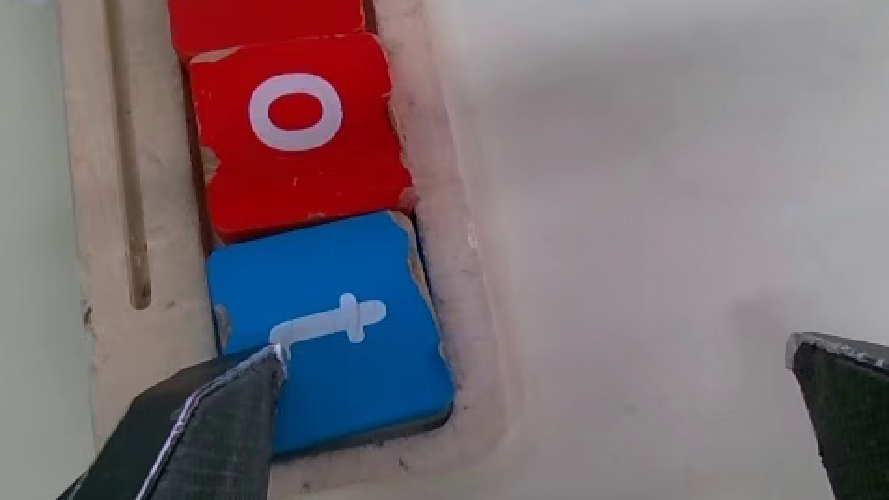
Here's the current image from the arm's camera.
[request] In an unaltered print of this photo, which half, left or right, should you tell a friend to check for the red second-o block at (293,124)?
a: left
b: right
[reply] a
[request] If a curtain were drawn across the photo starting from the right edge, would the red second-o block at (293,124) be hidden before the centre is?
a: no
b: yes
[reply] a
